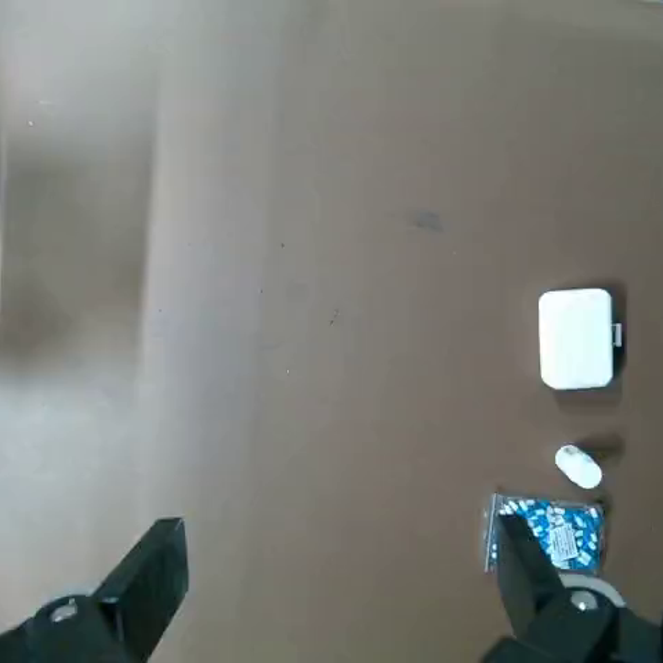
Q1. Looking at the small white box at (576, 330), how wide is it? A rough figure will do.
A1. Around 8 cm across.

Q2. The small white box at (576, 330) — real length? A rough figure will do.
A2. About 11 cm, I think.

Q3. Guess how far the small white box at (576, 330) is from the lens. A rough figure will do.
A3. Roughly 57 cm.

